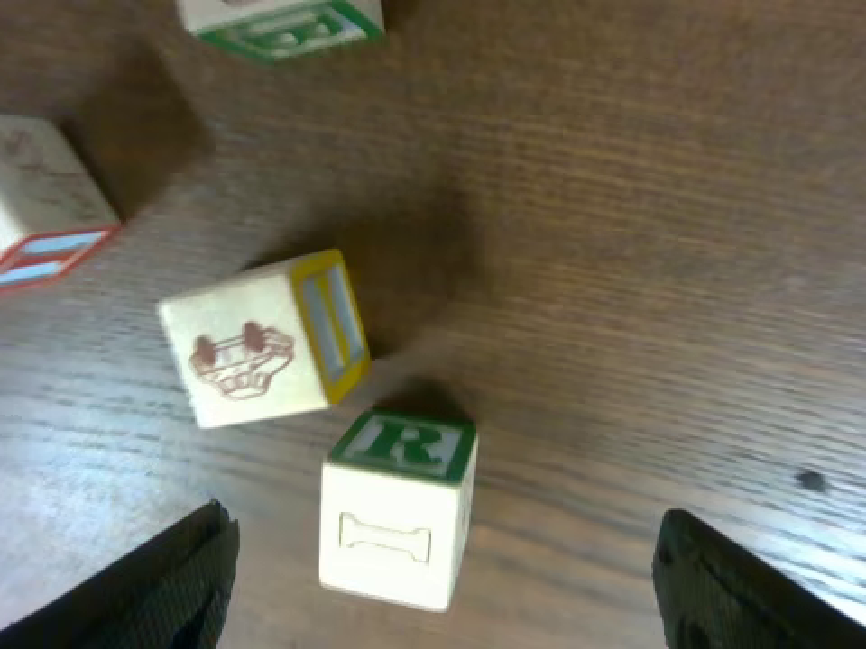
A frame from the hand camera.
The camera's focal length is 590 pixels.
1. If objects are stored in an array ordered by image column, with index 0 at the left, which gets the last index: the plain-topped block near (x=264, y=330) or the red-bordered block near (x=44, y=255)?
The plain-topped block.
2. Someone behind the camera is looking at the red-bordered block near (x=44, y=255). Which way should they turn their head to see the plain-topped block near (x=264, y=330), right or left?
Right.
